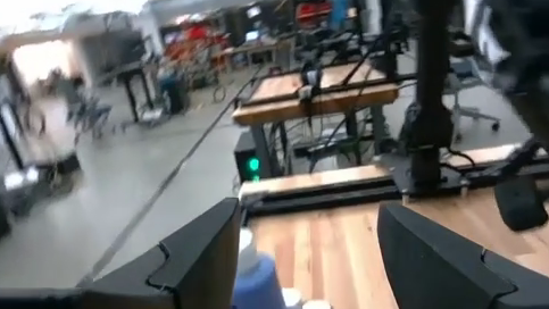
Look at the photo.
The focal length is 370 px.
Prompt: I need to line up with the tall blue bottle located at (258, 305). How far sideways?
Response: 2.6 centimetres left

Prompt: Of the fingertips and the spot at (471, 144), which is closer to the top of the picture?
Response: the spot at (471, 144)

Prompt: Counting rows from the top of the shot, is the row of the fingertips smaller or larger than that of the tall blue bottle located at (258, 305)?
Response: smaller

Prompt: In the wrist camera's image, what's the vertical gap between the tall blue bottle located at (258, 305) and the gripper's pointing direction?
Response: 15.8 centimetres down

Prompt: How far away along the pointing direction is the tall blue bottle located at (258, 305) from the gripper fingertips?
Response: around 14.3 centimetres

